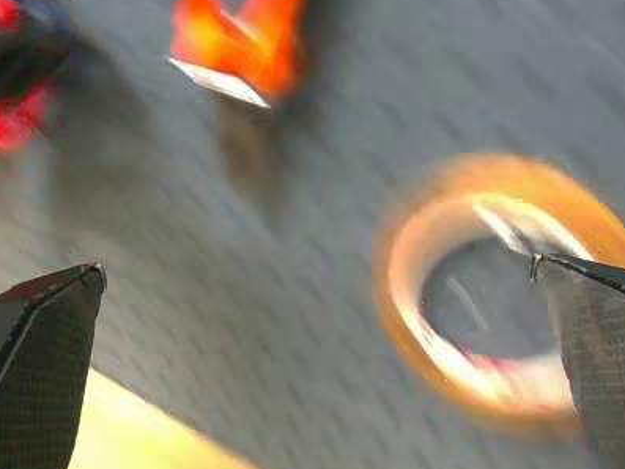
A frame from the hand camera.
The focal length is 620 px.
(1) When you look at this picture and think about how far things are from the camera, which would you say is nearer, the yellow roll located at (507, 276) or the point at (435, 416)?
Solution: The yellow roll located at (507, 276)
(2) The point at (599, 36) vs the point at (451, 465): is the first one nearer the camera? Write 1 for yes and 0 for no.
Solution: 1
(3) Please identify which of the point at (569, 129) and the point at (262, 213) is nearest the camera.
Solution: The point at (569, 129)
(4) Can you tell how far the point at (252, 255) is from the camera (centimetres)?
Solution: 31.5 cm
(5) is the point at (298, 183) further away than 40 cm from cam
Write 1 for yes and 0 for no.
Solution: 0
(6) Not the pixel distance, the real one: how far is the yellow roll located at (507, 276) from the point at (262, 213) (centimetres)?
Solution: 11.5 cm
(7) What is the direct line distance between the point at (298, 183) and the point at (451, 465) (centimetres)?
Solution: 15.9 cm
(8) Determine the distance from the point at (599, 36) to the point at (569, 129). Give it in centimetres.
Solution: 3.1 cm
